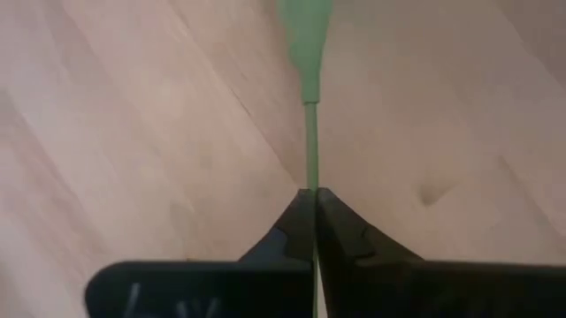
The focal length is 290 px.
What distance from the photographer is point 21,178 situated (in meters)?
0.136

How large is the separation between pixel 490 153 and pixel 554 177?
34 mm

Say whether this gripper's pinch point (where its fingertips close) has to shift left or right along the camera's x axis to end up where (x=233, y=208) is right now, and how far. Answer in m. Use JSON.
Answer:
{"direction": "left", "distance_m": 0.034}

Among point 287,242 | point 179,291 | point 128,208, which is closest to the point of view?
point 179,291

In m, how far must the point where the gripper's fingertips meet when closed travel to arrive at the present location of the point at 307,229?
0.036

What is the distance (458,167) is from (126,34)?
17.6cm

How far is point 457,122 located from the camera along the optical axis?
0.141m

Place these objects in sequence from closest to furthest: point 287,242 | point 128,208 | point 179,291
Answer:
point 179,291, point 287,242, point 128,208

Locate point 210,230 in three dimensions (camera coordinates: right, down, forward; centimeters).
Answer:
(-3.3, 3.5, 13.6)

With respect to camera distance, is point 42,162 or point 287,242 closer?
point 287,242

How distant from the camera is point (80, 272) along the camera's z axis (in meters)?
0.134

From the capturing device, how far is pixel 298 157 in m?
0.138

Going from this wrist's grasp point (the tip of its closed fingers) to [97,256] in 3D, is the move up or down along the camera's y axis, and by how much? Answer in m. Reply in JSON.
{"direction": "down", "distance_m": 0.029}

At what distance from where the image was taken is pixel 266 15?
5.58 inches

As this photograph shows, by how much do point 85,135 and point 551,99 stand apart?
231mm

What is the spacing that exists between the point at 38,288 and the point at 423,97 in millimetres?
206

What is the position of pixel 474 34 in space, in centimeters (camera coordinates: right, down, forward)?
(9.8, -6.3, 14.3)

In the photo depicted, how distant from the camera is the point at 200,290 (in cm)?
3.3

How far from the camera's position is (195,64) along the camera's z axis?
0.459 ft

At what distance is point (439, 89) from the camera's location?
142mm

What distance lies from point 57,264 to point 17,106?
3.09 inches

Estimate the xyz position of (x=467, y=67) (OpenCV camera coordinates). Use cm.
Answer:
(9.4, -4.5, 14.2)

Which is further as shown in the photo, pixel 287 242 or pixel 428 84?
pixel 428 84

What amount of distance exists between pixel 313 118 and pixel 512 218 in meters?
0.109

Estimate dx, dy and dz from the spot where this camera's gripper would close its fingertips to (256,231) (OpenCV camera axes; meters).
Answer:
(-0.023, 0.017, 0.027)

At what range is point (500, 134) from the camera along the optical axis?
14.1cm
